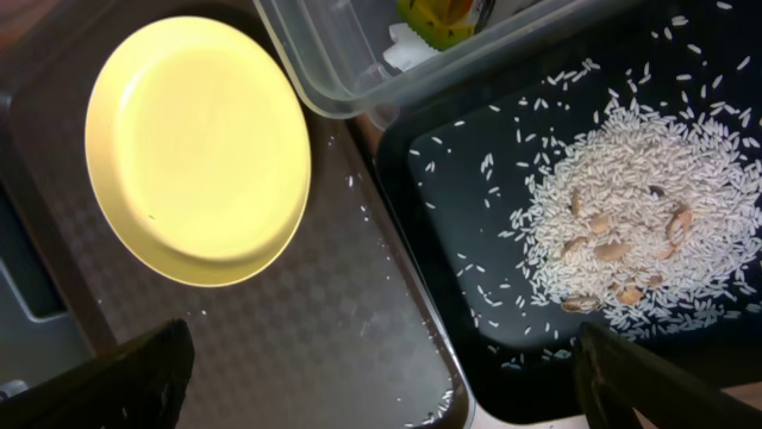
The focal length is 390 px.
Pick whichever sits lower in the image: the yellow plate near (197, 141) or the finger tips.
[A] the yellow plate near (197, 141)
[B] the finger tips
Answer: [B]
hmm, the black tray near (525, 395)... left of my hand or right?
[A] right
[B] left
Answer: [A]
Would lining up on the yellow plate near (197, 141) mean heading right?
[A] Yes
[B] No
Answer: [B]
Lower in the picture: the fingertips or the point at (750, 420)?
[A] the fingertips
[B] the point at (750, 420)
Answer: [B]
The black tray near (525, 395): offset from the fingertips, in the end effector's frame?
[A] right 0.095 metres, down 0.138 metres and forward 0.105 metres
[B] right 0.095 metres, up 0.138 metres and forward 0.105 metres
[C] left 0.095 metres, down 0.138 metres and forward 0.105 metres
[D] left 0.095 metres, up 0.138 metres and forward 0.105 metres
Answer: [A]
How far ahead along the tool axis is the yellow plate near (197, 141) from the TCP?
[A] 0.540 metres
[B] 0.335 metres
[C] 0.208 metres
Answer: [C]
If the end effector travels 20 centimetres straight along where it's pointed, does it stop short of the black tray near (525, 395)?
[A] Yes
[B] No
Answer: [B]
